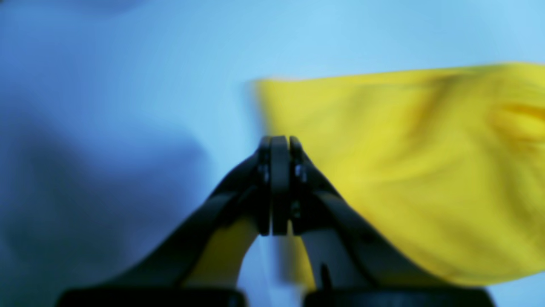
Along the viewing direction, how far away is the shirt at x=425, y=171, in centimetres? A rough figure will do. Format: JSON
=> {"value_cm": 20}
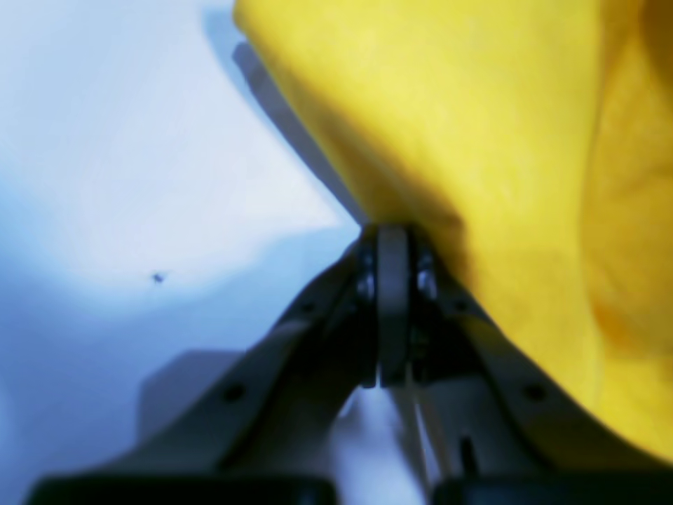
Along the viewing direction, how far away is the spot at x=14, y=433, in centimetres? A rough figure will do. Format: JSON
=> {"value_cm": 11}
